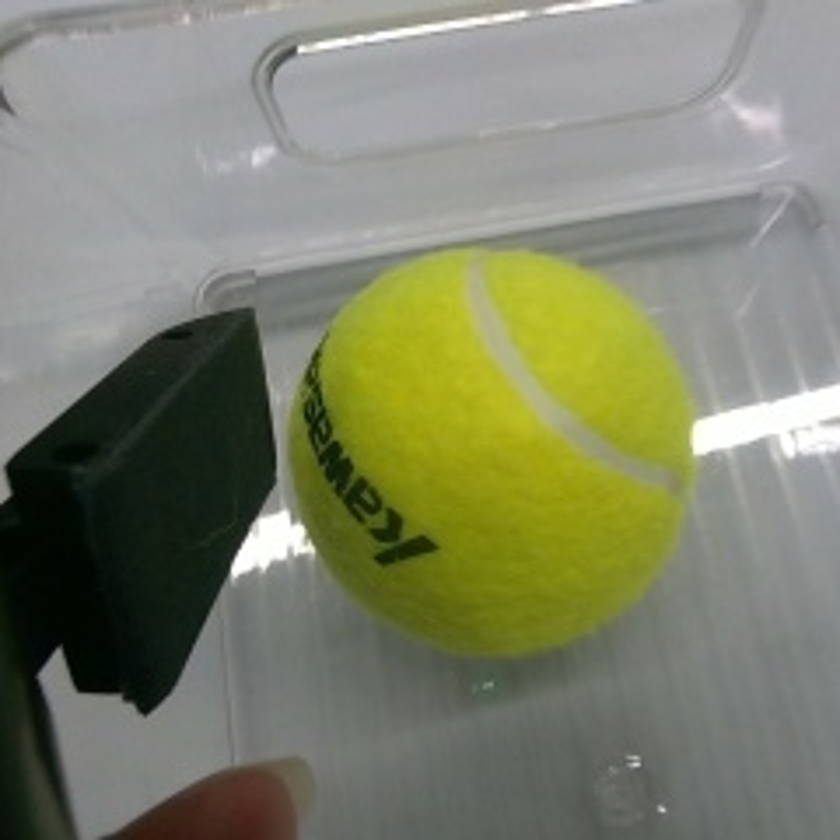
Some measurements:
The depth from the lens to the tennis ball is 97mm.
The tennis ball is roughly 56mm across.
